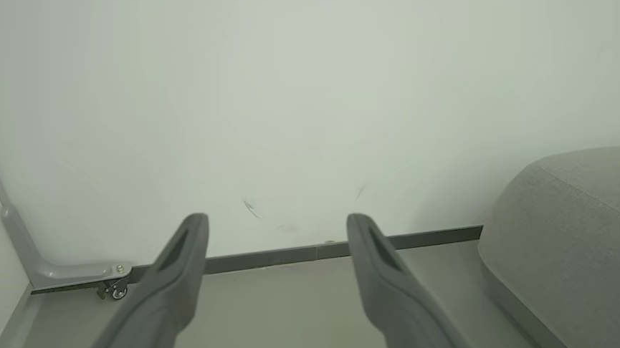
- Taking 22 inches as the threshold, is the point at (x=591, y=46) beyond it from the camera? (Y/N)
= Y
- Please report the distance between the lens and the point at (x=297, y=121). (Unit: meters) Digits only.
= 0.753
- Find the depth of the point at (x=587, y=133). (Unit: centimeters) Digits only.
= 93.2
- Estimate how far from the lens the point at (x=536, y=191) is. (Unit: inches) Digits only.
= 25.6
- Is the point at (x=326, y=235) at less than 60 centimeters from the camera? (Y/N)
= N
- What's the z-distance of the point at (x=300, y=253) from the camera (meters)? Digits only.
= 0.904
